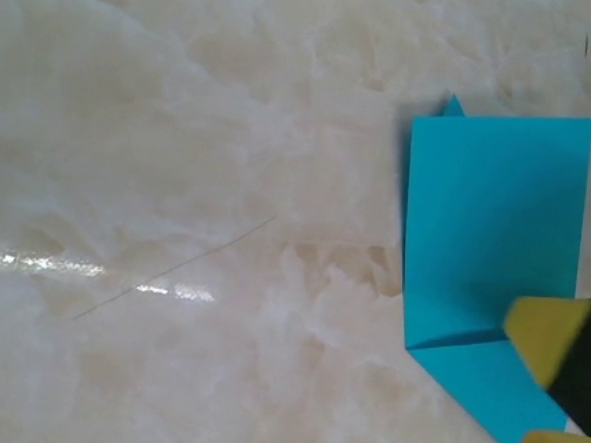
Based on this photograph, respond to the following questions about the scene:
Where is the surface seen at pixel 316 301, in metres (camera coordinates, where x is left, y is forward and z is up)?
(-0.008, 0.209, -0.031)

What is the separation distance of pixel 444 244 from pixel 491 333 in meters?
0.05

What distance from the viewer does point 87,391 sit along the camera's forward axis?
15.8cm

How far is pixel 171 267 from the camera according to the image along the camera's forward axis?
17.5 cm

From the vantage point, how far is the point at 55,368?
153 mm

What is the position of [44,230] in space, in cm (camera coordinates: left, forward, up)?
(7.3, 15.2, -0.3)

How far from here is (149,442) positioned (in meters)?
0.17

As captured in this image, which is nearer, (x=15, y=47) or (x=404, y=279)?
(x=15, y=47)

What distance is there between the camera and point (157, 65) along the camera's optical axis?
0.569 feet

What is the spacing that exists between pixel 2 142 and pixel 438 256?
0.17 metres

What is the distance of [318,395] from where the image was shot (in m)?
0.21

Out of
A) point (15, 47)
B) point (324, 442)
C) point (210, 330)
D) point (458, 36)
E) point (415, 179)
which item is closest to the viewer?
point (15, 47)

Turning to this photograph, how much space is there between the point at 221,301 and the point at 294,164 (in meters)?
0.06

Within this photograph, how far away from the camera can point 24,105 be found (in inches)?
5.90

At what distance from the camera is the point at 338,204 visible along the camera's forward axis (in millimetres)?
216

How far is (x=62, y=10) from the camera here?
156 millimetres

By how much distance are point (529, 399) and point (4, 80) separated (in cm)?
25.0

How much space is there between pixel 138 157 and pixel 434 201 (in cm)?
12.9

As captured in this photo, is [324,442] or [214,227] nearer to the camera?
[214,227]

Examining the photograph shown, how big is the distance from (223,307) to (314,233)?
47mm

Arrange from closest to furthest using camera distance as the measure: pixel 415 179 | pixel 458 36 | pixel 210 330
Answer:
pixel 210 330, pixel 415 179, pixel 458 36

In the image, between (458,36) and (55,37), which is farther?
(458,36)

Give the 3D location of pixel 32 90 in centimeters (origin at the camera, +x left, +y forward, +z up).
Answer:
(7.6, 15.1, 3.8)
